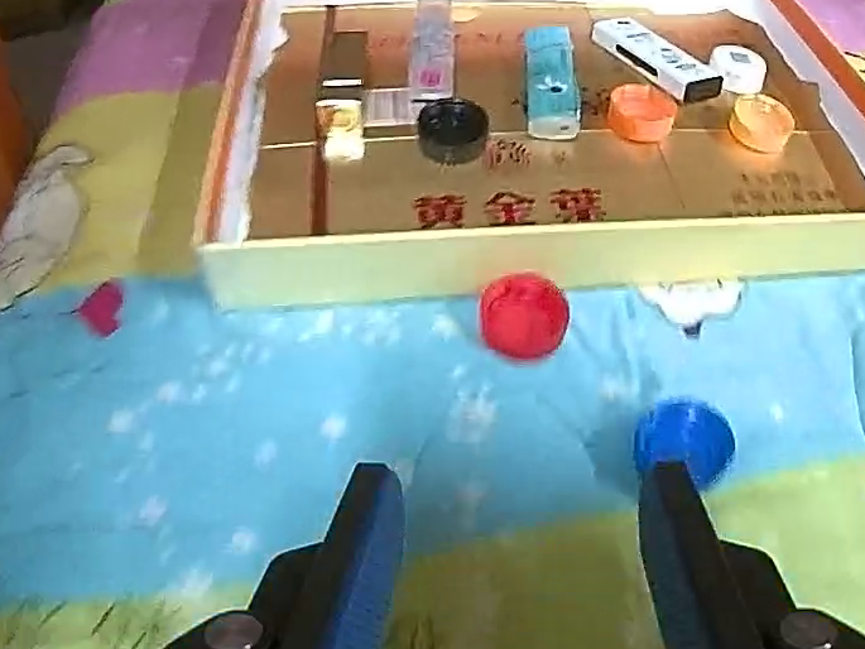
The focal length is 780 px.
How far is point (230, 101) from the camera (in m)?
0.29
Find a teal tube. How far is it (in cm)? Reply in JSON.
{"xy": [552, 83], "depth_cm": 34.3}
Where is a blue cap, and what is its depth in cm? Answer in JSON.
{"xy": [685, 440], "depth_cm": 23.6}
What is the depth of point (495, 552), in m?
0.21
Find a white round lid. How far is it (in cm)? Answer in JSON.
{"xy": [741, 65], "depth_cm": 37.4}
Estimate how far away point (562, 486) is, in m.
0.23
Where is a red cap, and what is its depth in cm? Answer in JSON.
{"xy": [524, 313], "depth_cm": 26.4}
